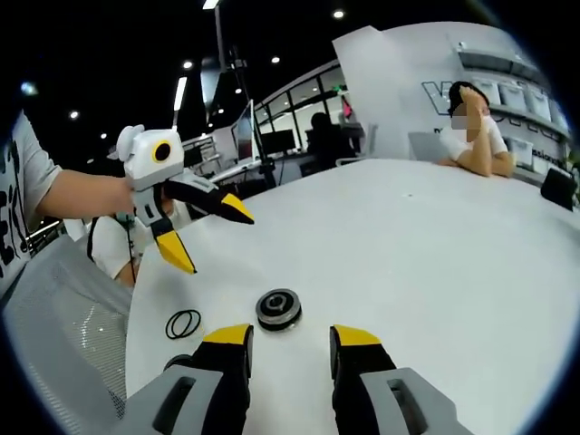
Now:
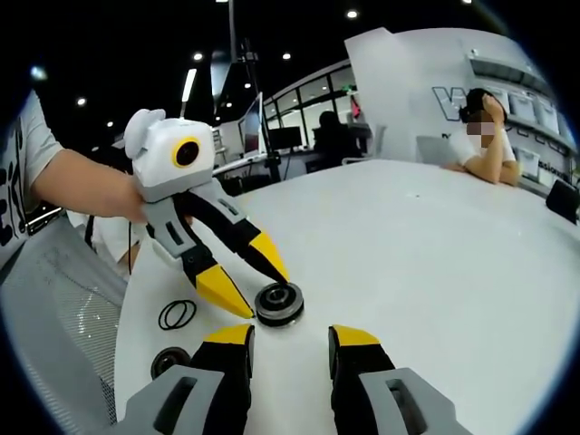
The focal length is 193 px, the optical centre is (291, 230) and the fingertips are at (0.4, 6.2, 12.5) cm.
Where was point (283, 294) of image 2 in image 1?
[281, 301]
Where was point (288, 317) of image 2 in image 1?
[287, 321]
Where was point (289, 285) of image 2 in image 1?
[287, 292]
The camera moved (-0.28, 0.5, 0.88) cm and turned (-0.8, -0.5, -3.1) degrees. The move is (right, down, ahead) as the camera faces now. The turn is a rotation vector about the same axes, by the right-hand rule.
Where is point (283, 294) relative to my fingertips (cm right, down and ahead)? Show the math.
Match in image 1: (281, 301)
Lens distortion: small
Corrected for the turn = (281, 301) rotated by (0.8, 0.5, 3.1) degrees = (279, 297)
Shift in x = 279 - 283 = -4 px, too small to triangulate
Depth: about 15.8 cm
Right of the camera: about -0.7 cm
Down from the camera: about 5.5 cm
From the fingertips = (right, down, depth) - fingertips = (-0.7, 5.5, 15.8) - (0.4, 6.2, 12.5) = (-1.1, -0.7, 3.3) cm
Would the fingertips close on that exact spot? no
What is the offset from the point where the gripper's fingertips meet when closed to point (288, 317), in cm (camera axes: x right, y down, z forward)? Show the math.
Match in image 1: (287, 321)
Lens distortion: small
Corrected for the turn = (287, 321) rotated by (0.8, 0.5, 3.1) degrees = (284, 317)
Shift in x = 284 - 288 = -4 px, too small to triangulate
Depth: about 14.2 cm
Right of the camera: about -0.3 cm
Down from the camera: about 6.8 cm
From the fingertips = (right, down, depth) - fingertips = (-0.3, 6.8, 14.2) - (0.4, 6.2, 12.5) = (-0.7, 0.6, 1.7) cm
Would the fingertips close on that exact spot? no
